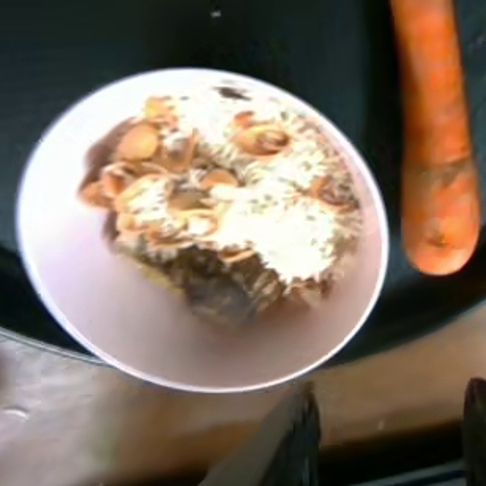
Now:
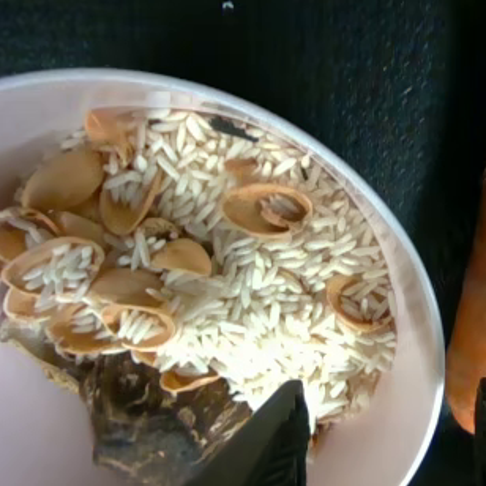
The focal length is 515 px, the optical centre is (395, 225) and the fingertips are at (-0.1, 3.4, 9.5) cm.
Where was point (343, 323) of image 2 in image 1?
[324, 206]
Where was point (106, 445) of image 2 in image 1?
[195, 299]
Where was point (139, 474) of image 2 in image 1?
[217, 314]
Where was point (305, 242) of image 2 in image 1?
[292, 158]
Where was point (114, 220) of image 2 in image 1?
[172, 163]
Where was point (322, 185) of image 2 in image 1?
[296, 121]
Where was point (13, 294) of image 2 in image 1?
[122, 217]
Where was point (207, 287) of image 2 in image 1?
[237, 194]
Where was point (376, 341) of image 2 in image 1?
[348, 216]
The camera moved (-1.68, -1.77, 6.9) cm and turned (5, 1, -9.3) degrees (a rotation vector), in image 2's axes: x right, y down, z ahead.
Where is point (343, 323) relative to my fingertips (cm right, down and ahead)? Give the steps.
In image 1: (324, 206)
Lens distortion: small
With the camera's turn undone = (324, 206) rotated by (-5, -1, 9.3) degrees = (315, 239)
Shift in y = 239 - 323 = -84 px
Pixels from centre = 239 - 225 = 14 px
Depth = (focal length * move down - pixels from centre * move ahead) / shift = (515 * (-1.77) - 14 * 6.9) / (-84) = (-911.55 - 96.6) / (-84) = -1008.15 / (-84) = 12.0 cm
Right of the camera = (x - centre x) * depth / focal length = (343 - 395) * 12.0 / 515 = -1.2 cm
Down from the camera = (y - centre y) * depth / focal length = (323 - 225) * 12.0 / 515 = 2.3 cm
From the fingertips = (right, down, depth) - fingertips = (-1.2, 2.3, 12.0) - (-0.1, 3.4, 9.5) = (-1.1, -1.1, 2.5) cm
Between the fingers? no
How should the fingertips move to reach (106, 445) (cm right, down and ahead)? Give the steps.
In image 1: (195, 299)
Lens distortion: small
With the camera's turn undone = (195, 299) rotated by (-5, -1, 9.3) degrees = (169, 311)
Shift in y = 311 - 445 = -134 px
Pixels from centre = 311 - 225 = 86 px
Depth = (focal length * move down - pixels from centre * move ahead) / shift = (515 * (-1.77) - 86 * 6.9) / (-134) = (-911.55 - 593.4) / (-134) = -1504.95 / (-134) = 11.2 cm
Right of the camera ≈ -6.4 cm
Down from the camera ≈ 4.9 cm
From the fingertips = (right, down, depth) - fingertips = (-6.4, 4.9, 11.2) - (-0.1, 3.4, 9.5) = (-6.3, 1.5, 1.7) cm
Between the fingers? no
